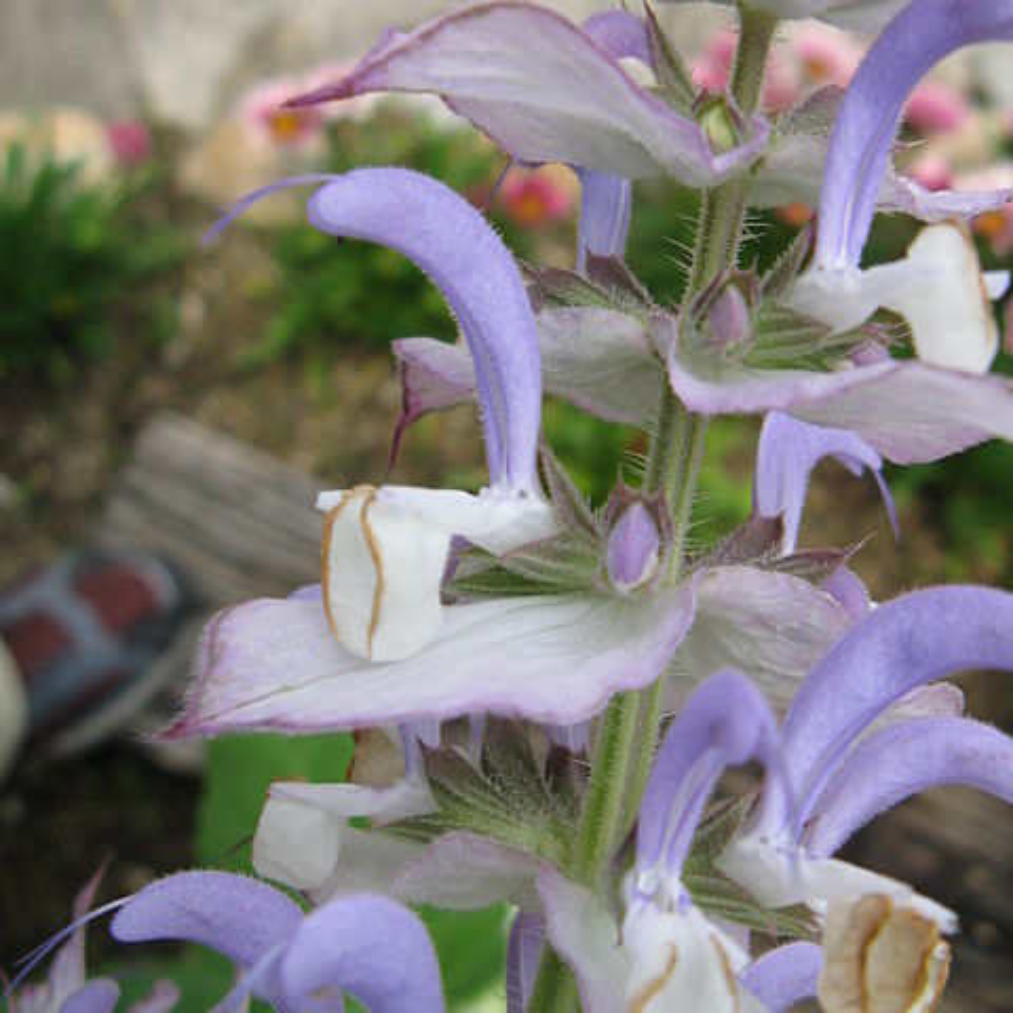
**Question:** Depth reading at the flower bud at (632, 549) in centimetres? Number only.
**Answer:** 14.1

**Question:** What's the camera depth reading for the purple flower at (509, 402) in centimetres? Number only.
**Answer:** 14.2

